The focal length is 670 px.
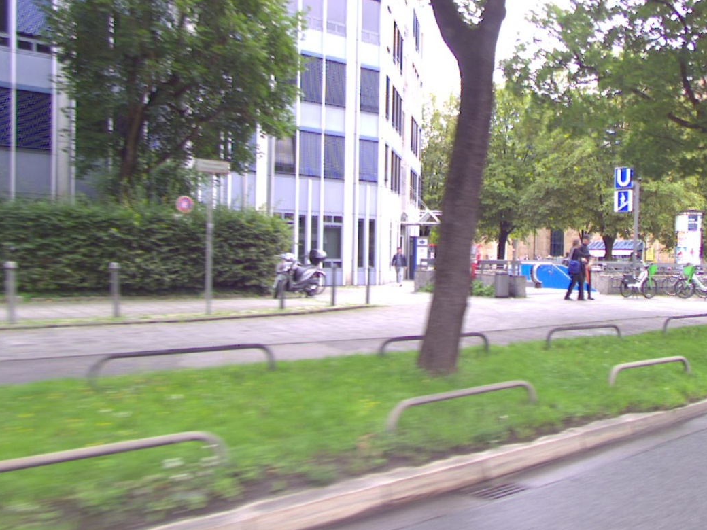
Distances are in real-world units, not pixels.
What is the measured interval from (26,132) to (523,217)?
32.6 metres

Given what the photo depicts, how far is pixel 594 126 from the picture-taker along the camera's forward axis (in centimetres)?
1311

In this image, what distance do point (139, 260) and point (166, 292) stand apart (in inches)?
41.5

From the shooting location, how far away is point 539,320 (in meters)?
13.0

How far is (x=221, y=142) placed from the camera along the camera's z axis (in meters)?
24.4

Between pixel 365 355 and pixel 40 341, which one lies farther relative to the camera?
pixel 40 341

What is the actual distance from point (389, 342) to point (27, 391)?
16.4 feet

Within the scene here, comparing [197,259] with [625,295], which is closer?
[197,259]

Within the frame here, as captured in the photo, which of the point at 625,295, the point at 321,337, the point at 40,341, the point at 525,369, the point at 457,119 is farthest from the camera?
the point at 625,295

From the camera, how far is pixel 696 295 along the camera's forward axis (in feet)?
71.8

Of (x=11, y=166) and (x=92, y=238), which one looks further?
(x=11, y=166)

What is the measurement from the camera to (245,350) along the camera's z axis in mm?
8811

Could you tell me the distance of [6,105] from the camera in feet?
75.3

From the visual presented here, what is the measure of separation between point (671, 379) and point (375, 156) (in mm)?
24030

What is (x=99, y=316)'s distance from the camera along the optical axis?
36.6ft

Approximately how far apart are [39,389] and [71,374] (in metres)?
0.53

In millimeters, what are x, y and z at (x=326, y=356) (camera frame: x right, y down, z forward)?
(-308, 1048, 8077)

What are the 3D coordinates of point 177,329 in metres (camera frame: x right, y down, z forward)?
(-2.65, 0.94, 10.51)

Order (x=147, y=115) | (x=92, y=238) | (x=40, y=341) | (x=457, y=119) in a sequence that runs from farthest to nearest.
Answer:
1. (x=147, y=115)
2. (x=92, y=238)
3. (x=40, y=341)
4. (x=457, y=119)

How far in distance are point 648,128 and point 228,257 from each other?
1043 centimetres

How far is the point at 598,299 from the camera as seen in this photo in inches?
717

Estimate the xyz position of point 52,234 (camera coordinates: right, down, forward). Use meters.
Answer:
(-6.67, -0.65, 15.60)

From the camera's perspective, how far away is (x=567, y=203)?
3986 cm
